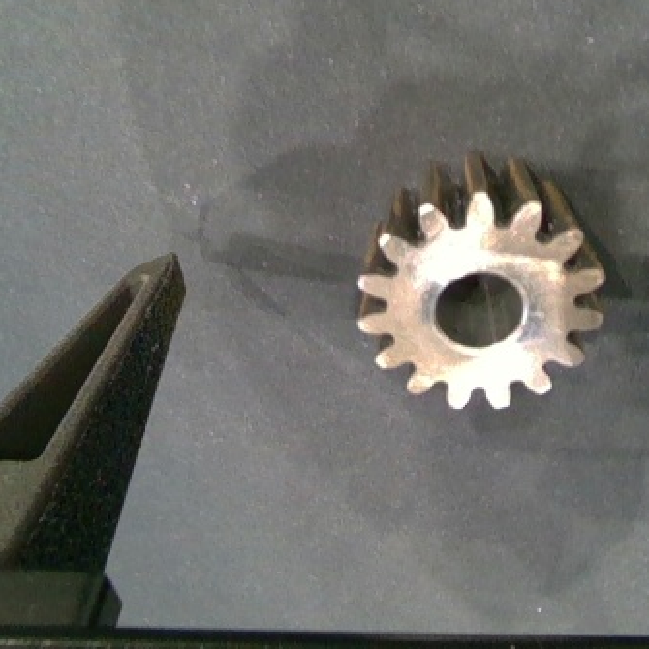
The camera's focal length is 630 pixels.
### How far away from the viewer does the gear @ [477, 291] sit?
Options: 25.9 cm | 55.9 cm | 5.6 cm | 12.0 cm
12.0 cm

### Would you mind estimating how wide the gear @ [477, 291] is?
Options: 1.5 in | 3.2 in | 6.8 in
1.5 in

